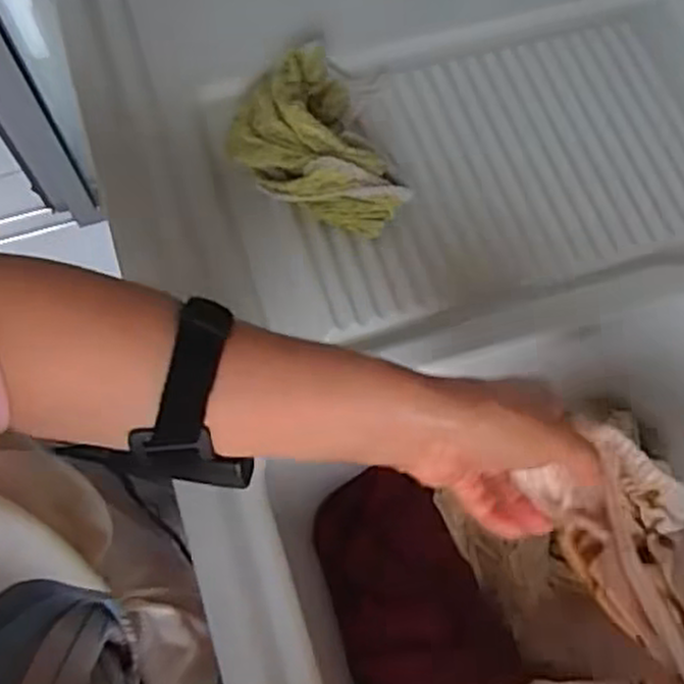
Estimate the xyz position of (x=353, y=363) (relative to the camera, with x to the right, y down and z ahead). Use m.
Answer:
(0.005, 0.010, 0.352)

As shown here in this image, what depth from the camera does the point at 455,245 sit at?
56.6cm

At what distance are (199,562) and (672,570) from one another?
247mm

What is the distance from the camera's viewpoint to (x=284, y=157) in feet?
1.73

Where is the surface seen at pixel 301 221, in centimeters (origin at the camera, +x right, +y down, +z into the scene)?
(-2.9, -8.7, 56.2)

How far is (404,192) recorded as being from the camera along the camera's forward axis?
534 mm

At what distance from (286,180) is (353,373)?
22.0 cm

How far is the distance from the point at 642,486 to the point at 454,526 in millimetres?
250

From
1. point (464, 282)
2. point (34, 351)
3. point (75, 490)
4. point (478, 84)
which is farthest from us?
point (478, 84)

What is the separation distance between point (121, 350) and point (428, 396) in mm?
134

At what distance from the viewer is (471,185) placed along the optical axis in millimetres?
587

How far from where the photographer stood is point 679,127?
622 millimetres

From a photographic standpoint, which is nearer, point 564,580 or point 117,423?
point 117,423

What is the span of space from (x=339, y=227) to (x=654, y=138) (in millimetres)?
272

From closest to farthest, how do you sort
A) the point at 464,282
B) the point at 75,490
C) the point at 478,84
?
the point at 75,490
the point at 464,282
the point at 478,84

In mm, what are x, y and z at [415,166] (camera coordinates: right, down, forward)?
(55, -130, 579)

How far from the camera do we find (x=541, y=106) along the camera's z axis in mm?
621

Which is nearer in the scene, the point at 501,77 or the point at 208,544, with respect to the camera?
the point at 208,544

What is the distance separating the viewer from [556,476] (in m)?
0.43

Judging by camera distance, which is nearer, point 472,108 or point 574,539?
point 574,539

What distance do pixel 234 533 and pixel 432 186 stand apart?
0.29m

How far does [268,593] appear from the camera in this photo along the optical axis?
0.43m

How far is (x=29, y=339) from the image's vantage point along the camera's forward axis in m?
0.32
